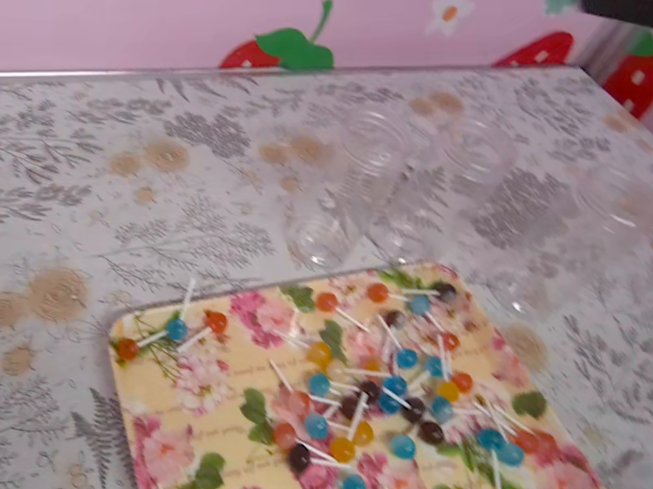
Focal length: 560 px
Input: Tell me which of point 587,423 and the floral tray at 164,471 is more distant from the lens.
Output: Checking point 587,423 against the floral tray at 164,471, the farther from the camera turns out to be point 587,423.
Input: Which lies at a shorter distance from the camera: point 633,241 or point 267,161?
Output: Between point 633,241 and point 267,161, the one closer to the camera is point 267,161.
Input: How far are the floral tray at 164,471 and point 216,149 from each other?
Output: The actual distance between the floral tray at 164,471 and point 216,149 is close to 0.278 m.
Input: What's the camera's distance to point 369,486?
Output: Judging by eye, point 369,486 is 0.373 m from the camera.
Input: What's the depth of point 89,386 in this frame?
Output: Relative to the camera, point 89,386 sits at a depth of 0.338 m.
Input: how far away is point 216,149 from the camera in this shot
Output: From where the picture was taken, point 216,149 is about 0.509 m away.
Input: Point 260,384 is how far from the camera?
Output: From where the picture was taken, point 260,384 is about 0.384 m away.
